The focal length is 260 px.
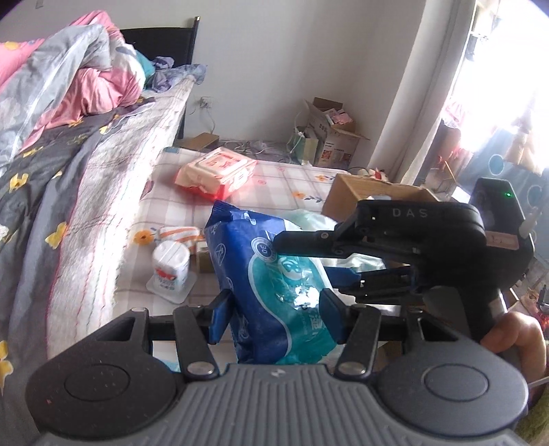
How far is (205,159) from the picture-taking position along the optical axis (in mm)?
550

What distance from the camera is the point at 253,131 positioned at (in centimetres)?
200.1

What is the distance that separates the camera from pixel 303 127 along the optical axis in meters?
1.972

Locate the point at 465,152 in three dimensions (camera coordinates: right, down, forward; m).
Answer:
(2.050, -0.891, 2.124)

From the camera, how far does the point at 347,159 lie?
1953mm

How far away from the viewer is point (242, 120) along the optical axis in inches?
75.56

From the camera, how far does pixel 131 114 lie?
2.439ft

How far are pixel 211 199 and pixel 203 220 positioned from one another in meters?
0.055

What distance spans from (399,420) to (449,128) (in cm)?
233.8

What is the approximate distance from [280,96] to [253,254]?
2.029 metres

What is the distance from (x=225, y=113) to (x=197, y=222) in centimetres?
168.7

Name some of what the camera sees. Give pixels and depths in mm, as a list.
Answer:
- checked mat (285, 178): 676 mm
- pink wipes pack (216, 172): 516 mm
- bed (69, 172): 425 mm
- white tub (172, 264): 304 mm
- wooden box (370, 191): 547 mm

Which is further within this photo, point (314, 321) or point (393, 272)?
point (393, 272)

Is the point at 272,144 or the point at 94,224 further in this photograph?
the point at 272,144

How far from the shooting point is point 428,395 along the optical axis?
4.4cm

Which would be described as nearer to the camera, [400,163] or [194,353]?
[194,353]

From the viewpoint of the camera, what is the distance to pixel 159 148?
610mm

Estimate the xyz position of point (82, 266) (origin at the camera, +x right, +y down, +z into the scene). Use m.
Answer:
(-0.243, 0.040, 0.249)
